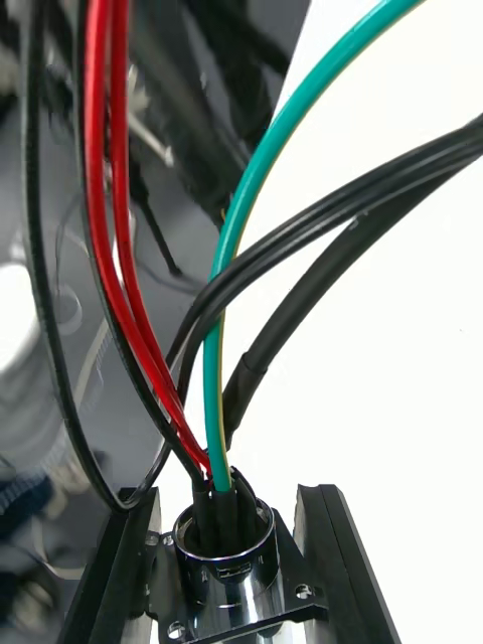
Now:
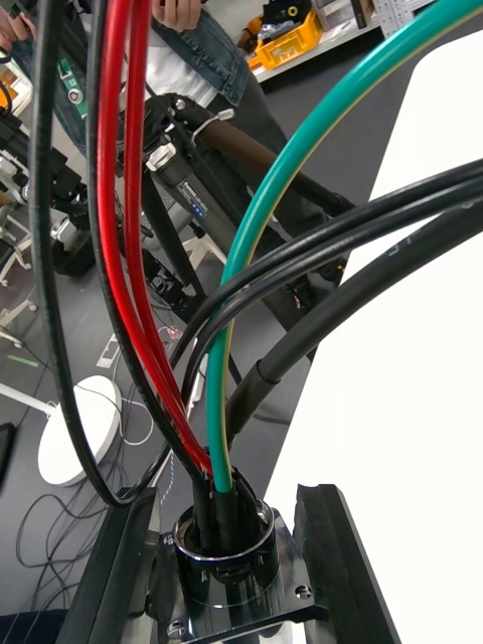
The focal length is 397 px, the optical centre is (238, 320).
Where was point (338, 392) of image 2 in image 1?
[273, 218]
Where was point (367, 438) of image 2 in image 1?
[301, 254]
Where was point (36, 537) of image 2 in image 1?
out of view
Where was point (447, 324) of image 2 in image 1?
[375, 143]
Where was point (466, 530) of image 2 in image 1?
[385, 313]
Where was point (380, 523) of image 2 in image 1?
[313, 321]
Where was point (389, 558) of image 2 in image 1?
[321, 347]
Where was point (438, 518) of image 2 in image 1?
[362, 308]
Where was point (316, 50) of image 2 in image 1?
out of view
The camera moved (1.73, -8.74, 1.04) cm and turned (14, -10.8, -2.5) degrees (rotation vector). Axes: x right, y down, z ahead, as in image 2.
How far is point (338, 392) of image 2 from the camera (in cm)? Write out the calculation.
Same point in image 1: (273, 218)
Lens distortion: small
With the camera's turn undone = (273, 218) rotated by (-14, 10.8, 2.5) degrees = (351, 319)
Disparity in y = 319 - 392 = -73 px
Pixels from centre = 319 - 320 = -1 px
Depth = (focal length * move down - pixels from centre * move ahead) / disparity = (397 * (-8.74) - (-1) * 1.04) / (-73) = (-3469.78 - (-1.04)) / (-73) = -3468.74 / (-73) = 47.5 cm
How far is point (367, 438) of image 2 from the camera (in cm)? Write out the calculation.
Same point in image 1: (301, 254)
Lens distortion: small
With the camera's turn undone = (301, 254) rotated by (-14, 10.8, 2.5) degrees = (381, 356)
Disparity in y = 356 - 438 = -82 px
Pixels from centre = 356 - 320 = 36 px
Depth = (focal length * move down - pixels from centre * move ahead) / disparity = (397 * (-8.74) - 36 * 1.04) / (-82) = (-3469.78 - 37.44) / (-82) = -3507.22 / (-82) = 42.8 cm
